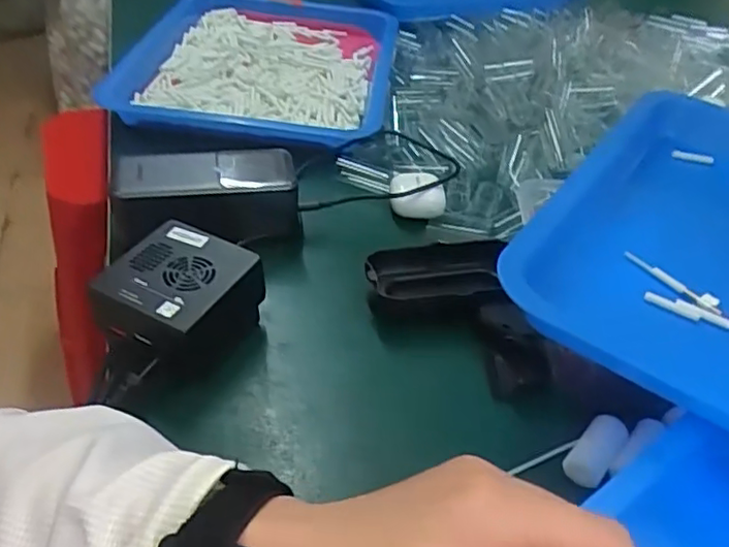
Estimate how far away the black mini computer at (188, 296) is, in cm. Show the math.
Endpoints: (88, 287), (265, 287)
Physical size: about 10.6 cm
Size in pixels = 265 - 88 = 177 px
Focal length: about 640 px
Distance from the camera = focal length * physical size / size in pixels = 640 * 10.6 / 177 = 38.3 cm
